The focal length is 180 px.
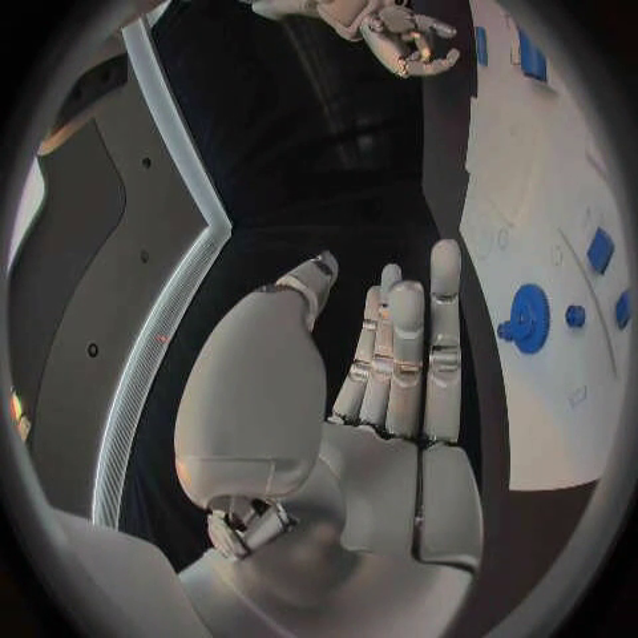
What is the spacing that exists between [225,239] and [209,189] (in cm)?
39.3

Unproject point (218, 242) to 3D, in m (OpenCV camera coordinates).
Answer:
(-0.784, -0.469, 1.189)

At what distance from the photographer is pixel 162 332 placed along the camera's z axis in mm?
838

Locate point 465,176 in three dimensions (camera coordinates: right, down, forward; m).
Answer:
(0.285, -0.228, 0.244)

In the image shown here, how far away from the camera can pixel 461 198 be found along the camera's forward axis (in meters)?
0.285

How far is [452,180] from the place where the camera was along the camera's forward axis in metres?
0.317

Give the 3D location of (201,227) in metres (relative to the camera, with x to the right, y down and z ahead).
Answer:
(-0.916, -0.558, 1.121)

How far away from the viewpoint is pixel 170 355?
0.834 meters

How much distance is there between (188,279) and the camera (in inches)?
39.25

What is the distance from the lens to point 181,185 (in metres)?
1.006

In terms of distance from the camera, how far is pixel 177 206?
39.00 inches

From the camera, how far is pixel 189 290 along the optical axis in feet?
3.266

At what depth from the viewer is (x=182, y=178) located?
1.009 meters

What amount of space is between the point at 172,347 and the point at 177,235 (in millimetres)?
643
